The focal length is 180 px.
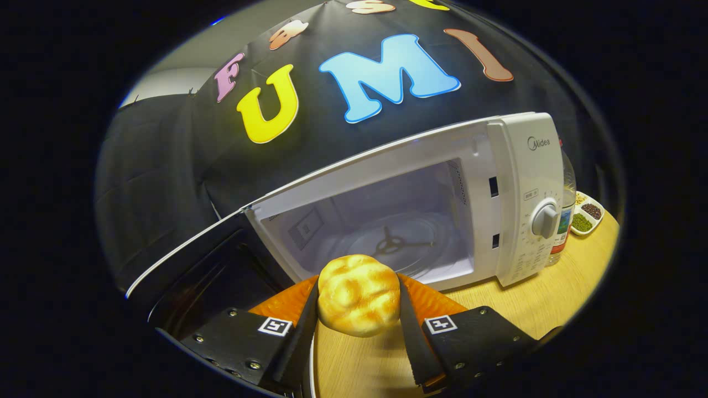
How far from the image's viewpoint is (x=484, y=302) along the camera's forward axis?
0.520 ft

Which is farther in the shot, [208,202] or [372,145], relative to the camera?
[208,202]

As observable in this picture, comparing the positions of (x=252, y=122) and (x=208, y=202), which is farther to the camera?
(x=208, y=202)

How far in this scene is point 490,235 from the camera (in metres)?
0.162

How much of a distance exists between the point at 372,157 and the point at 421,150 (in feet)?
0.147

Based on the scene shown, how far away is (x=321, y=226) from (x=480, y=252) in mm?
333

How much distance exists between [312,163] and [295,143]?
0.329 ft

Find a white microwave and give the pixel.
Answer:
(519,183)

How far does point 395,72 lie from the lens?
354mm

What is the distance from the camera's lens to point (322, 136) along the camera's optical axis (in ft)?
1.635

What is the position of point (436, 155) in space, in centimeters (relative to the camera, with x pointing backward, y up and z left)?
(-14.5, 5.2, -6.8)

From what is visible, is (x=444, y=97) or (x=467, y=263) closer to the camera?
(x=467, y=263)

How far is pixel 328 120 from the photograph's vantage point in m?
0.474

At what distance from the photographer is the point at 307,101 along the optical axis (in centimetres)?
46.0

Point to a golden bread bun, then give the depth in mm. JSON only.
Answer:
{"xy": [358, 294], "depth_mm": 104}

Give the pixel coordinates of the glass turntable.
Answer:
(397,244)

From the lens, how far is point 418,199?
410 millimetres

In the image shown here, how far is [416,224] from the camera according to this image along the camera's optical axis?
359 mm

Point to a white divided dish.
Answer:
[587, 214]

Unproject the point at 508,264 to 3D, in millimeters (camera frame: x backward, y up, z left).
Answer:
(-145, -77, -171)

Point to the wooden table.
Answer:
(558, 287)

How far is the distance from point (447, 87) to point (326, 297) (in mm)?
548

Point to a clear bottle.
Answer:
(565,209)
